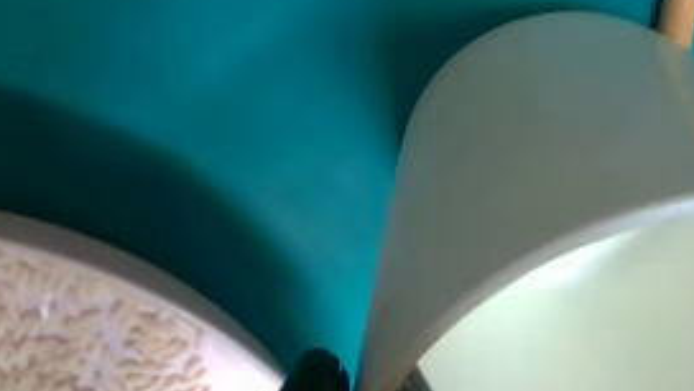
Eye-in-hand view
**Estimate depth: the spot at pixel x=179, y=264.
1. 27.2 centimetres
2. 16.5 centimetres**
2

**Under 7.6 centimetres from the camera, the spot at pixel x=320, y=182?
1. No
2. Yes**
1

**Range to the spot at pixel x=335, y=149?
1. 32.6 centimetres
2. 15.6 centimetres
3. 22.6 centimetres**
2

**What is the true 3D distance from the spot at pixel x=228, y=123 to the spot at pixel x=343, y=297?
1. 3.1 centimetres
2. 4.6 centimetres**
2

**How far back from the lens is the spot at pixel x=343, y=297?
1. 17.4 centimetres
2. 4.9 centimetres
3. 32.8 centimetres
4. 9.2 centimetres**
1

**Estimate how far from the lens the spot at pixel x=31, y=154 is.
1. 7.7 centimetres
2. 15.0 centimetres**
2

